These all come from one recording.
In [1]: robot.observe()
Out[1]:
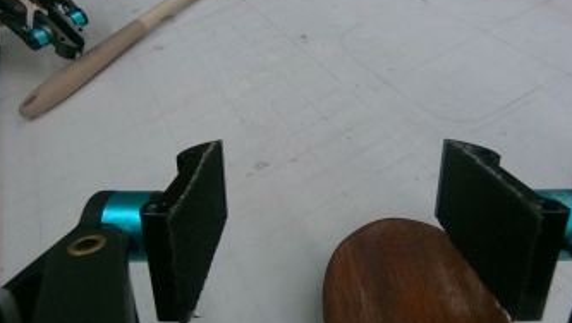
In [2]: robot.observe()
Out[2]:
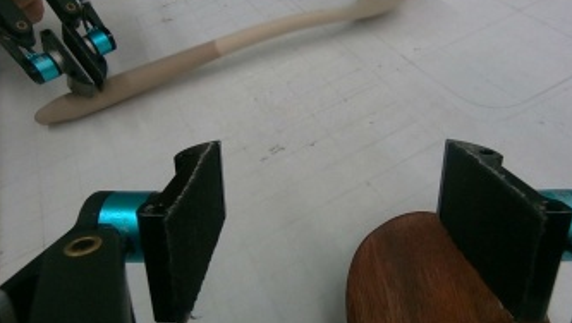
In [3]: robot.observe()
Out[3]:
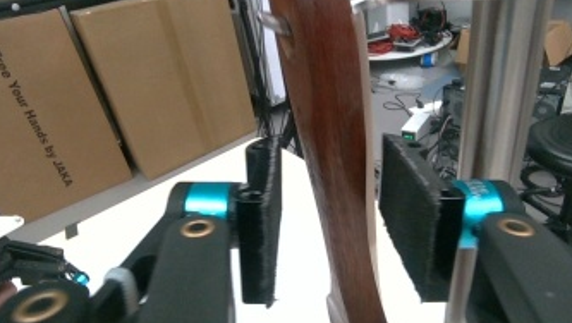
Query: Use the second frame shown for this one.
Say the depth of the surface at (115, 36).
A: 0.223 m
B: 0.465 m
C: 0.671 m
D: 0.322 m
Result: D: 0.322 m
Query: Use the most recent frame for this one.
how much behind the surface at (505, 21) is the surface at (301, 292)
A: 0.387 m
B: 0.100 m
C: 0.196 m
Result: A: 0.387 m
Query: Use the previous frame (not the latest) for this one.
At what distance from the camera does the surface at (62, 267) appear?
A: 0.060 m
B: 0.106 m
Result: A: 0.060 m
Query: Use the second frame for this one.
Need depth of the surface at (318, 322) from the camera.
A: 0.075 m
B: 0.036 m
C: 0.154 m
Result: C: 0.154 m
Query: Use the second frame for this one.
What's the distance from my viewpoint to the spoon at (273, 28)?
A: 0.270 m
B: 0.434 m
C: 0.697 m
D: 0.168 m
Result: A: 0.270 m
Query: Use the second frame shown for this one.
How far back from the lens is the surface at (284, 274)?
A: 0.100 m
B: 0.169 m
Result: B: 0.169 m
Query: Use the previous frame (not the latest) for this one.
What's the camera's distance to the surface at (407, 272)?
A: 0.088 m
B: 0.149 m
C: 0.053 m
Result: B: 0.149 m
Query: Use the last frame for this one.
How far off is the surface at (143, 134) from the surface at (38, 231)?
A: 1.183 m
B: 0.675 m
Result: B: 0.675 m
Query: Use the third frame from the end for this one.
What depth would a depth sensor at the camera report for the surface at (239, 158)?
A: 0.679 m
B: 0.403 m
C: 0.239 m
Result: C: 0.239 m
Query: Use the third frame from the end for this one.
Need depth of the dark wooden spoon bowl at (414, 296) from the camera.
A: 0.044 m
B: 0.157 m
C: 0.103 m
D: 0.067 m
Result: B: 0.157 m
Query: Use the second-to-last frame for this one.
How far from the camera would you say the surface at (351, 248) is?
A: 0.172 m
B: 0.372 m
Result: A: 0.172 m
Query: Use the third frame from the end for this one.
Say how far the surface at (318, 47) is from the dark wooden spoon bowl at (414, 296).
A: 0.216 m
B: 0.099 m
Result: A: 0.216 m
